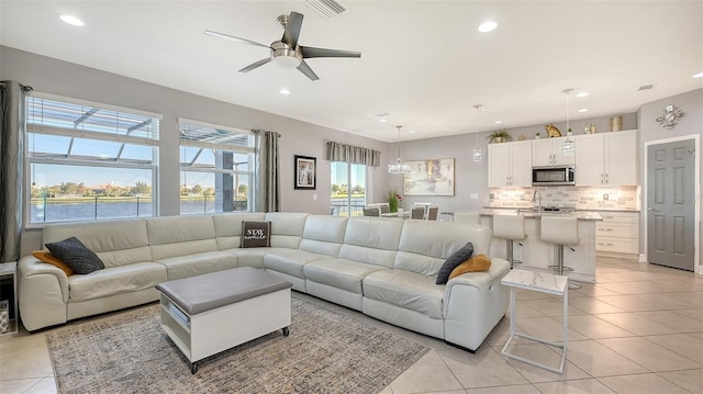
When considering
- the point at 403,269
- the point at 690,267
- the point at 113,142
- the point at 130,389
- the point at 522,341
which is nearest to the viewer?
the point at 130,389

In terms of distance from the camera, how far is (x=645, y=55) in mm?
3240

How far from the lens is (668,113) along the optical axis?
483 centimetres

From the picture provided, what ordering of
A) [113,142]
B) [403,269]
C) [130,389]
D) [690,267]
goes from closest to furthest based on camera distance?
[130,389] → [403,269] → [113,142] → [690,267]

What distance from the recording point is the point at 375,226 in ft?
12.4

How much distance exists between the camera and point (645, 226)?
529 cm

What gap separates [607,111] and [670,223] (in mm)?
2181

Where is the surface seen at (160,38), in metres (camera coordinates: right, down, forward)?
(-1.87, -1.55, 2.94)

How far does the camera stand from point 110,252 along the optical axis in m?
3.55

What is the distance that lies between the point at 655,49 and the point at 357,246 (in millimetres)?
3859

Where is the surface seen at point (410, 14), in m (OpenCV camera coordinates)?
(0.49, -1.53, 2.51)

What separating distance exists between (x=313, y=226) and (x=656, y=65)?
4704 millimetres

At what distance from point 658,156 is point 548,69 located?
327 cm

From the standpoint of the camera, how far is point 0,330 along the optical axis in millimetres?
2689

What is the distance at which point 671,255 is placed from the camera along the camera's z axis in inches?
193

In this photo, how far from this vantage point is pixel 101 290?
302 cm

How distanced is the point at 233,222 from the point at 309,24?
319cm

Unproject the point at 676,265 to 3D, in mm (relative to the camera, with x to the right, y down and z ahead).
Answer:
(5252, 1102, 4844)

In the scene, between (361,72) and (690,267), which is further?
(690,267)

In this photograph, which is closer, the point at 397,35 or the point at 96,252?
the point at 397,35

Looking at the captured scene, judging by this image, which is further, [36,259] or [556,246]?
[556,246]

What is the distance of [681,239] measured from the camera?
4754 mm

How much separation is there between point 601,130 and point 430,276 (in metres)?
5.55
